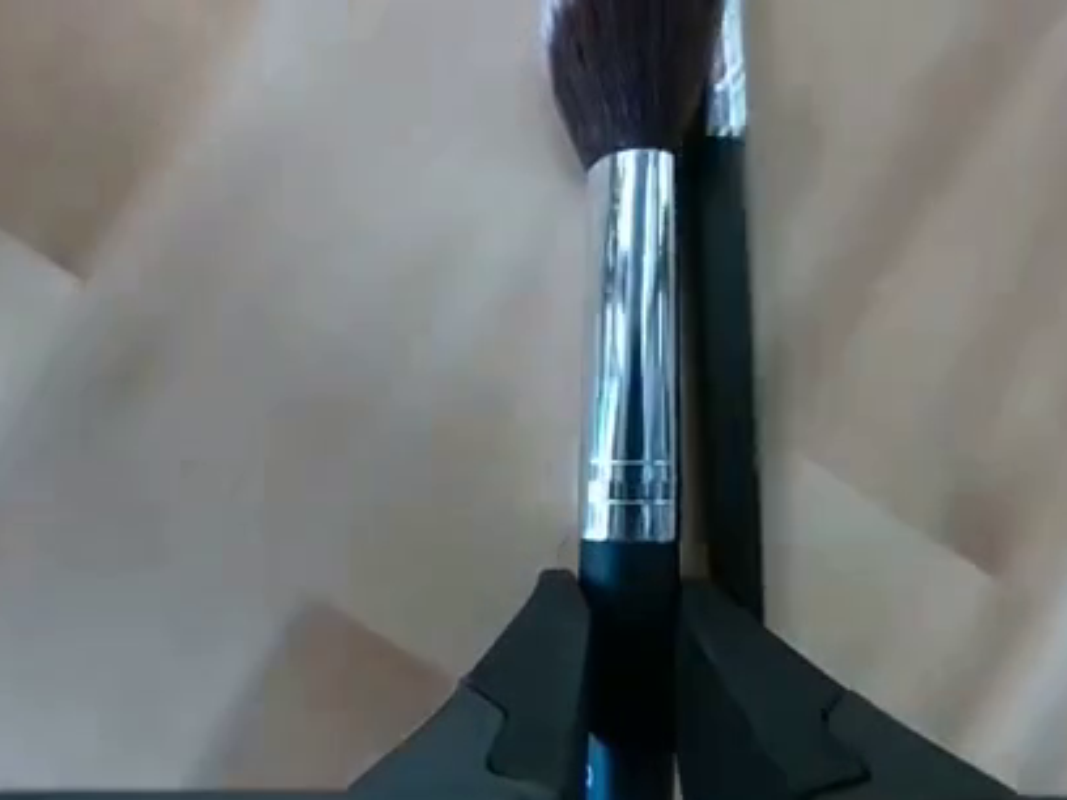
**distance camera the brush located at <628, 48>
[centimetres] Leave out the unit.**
9.2

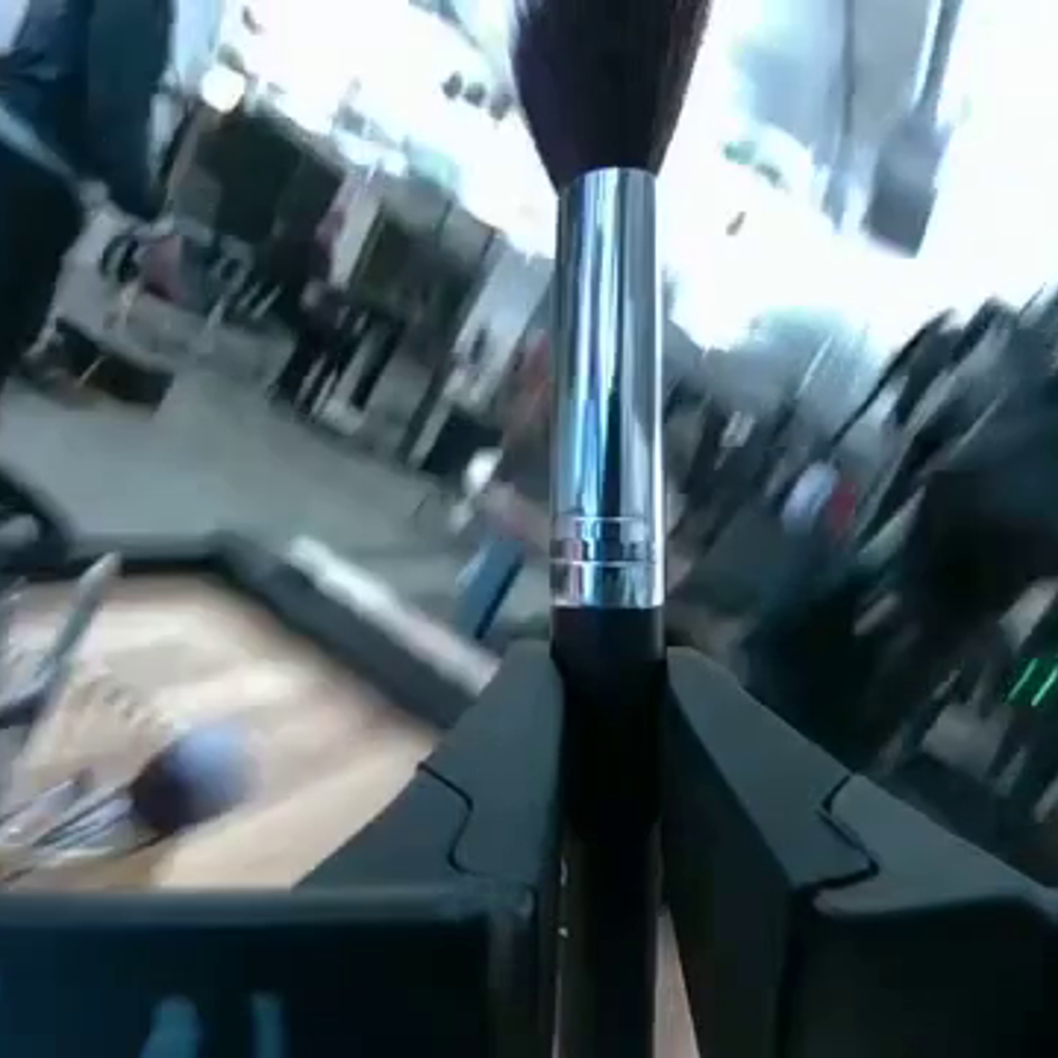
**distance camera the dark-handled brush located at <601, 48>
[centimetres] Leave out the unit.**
9.4

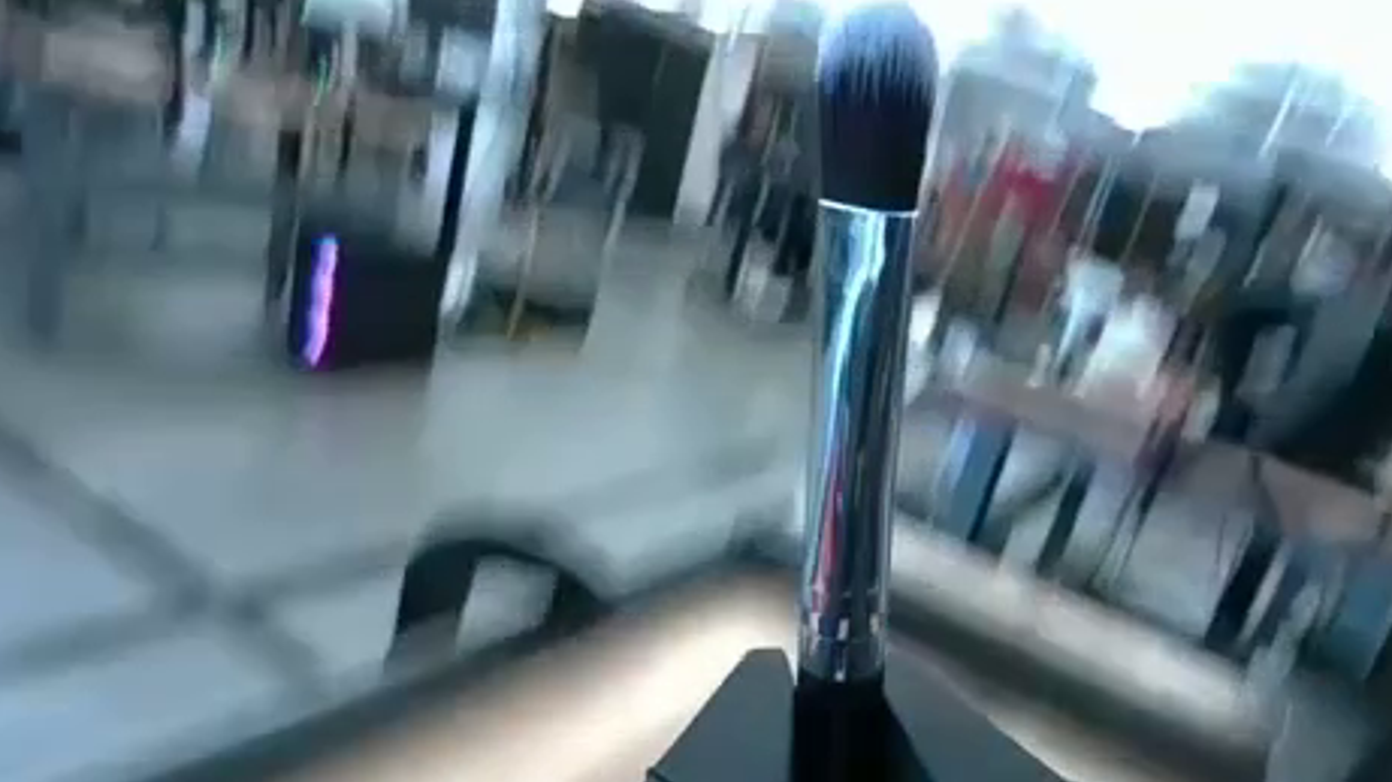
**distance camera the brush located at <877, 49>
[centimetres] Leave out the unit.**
7.2

